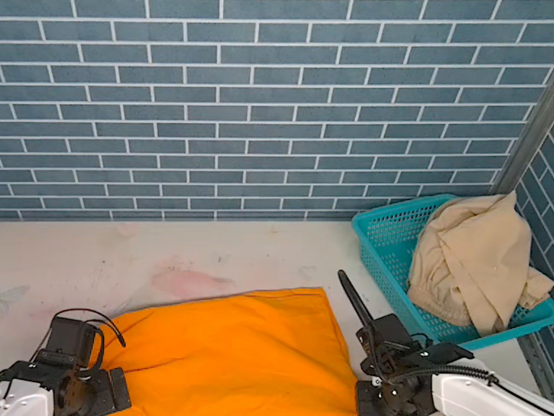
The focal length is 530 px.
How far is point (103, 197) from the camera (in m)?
1.243
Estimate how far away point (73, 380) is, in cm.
67.4
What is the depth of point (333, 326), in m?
1.043
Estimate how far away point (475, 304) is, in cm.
99.1
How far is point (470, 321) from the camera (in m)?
1.012
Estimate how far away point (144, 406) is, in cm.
90.8
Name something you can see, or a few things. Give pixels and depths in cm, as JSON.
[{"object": "beige shorts", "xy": [472, 258], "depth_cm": 102.3}]
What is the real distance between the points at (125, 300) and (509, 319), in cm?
74.1
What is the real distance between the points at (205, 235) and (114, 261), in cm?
22.0
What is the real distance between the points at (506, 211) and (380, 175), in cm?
27.9
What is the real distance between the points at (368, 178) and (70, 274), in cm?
69.5
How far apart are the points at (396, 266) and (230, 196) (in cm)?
40.4
